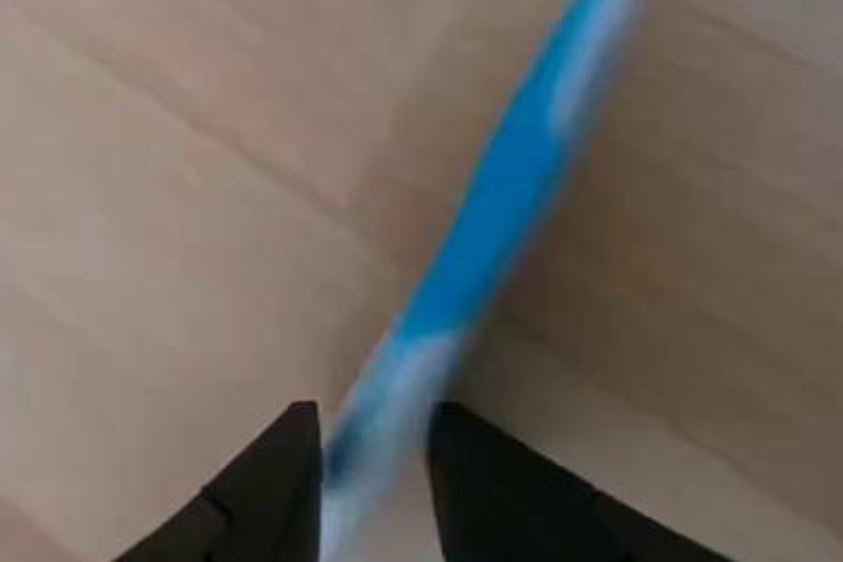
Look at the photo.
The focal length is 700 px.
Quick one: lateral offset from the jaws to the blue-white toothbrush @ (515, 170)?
right: 1.6cm

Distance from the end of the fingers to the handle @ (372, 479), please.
about 1.1cm

